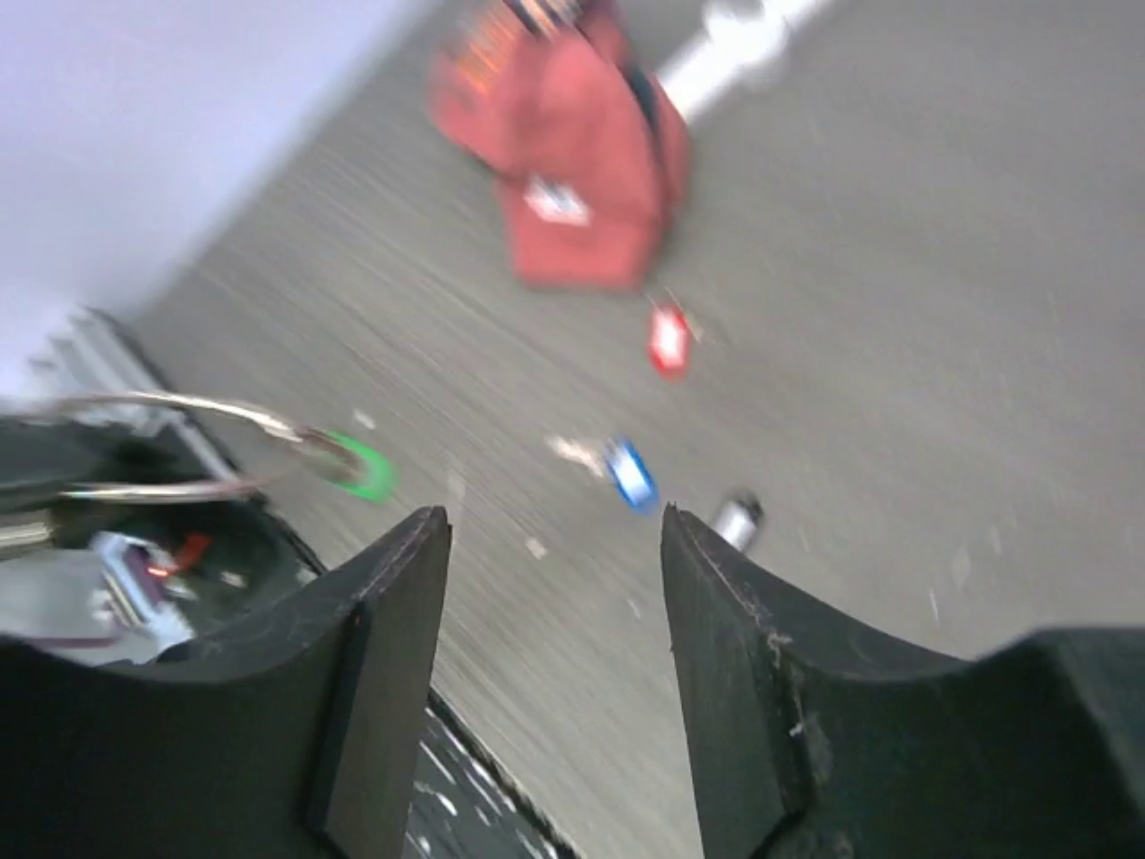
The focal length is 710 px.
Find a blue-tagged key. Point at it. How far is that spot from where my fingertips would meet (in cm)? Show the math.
Where the fingertips would meet: pixel (552, 521), depth ≈ 14.9 cm
Blue-tagged key: pixel (634, 482), depth ≈ 46.9 cm
Forward = object depth − fingertip depth = 46.9 − 14.9 = 32.0 cm
Right of the fingertips ≈ 5.0 cm
Down from the fingertips ≈ 1.2 cm
Distance = √(forward² + right² + down²) = √(32.0² + 5.0² + 1.2²) = 32.4 cm
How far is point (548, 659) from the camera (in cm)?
44.8
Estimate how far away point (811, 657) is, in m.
0.068
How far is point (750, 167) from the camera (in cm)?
53.1
